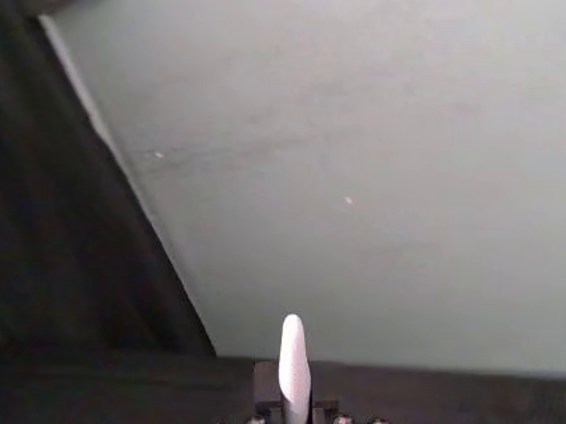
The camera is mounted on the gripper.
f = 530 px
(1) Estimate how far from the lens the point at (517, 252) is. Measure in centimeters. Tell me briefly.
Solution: Looks like 71.5 cm.
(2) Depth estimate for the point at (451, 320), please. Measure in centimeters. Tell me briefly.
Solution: It's 81.5 cm away.
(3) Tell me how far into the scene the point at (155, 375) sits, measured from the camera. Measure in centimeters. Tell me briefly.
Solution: That's 61.3 cm.
